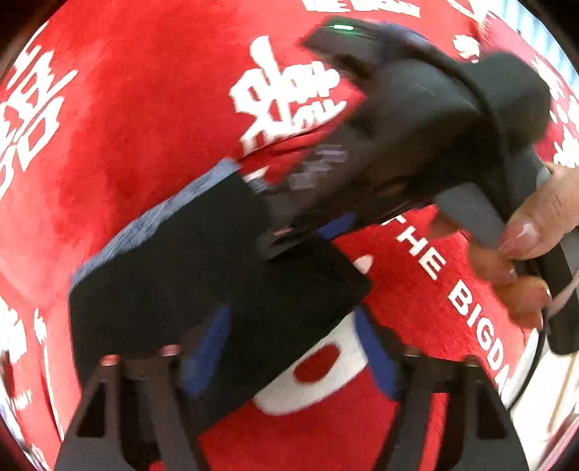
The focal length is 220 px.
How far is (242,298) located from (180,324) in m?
0.06

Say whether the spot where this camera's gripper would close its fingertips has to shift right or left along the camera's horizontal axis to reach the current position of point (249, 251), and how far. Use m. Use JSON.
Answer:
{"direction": "left", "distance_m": 0.035}

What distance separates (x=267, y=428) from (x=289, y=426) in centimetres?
1.8

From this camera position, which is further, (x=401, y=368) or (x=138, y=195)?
(x=138, y=195)

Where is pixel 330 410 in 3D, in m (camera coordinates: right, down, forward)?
(0.030, 0.130, 0.141)

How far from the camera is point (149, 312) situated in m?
0.16

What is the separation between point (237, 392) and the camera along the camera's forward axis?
139 mm

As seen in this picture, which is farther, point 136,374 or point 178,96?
point 178,96

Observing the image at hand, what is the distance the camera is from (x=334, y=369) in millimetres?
157

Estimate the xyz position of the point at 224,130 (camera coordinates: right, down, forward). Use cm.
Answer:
(-7.5, -12.8, 21.7)

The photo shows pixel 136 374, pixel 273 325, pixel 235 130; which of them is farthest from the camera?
pixel 235 130

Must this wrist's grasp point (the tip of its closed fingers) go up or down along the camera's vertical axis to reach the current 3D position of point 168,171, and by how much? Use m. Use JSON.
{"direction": "up", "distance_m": 0.116}

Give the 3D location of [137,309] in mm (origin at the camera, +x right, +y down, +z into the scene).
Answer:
(-143, 59, 165)

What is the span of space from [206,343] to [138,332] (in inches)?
5.17

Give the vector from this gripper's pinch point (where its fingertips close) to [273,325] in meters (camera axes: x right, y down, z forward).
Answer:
(-0.014, 0.025, 0.030)

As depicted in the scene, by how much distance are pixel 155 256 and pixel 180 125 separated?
0.14 metres

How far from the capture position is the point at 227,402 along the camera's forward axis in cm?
13.5

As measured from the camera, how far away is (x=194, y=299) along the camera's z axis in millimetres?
169

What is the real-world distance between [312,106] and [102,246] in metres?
0.33

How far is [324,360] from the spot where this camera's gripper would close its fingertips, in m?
0.07

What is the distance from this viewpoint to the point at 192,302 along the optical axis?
0.17 metres

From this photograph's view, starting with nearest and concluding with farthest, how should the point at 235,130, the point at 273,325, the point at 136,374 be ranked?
the point at 136,374
the point at 273,325
the point at 235,130

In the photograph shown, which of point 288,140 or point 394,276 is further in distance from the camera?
point 288,140

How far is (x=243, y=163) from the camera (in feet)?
0.85

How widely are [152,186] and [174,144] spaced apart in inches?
2.11

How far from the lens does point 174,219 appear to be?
0.688ft

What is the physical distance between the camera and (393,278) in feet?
0.62
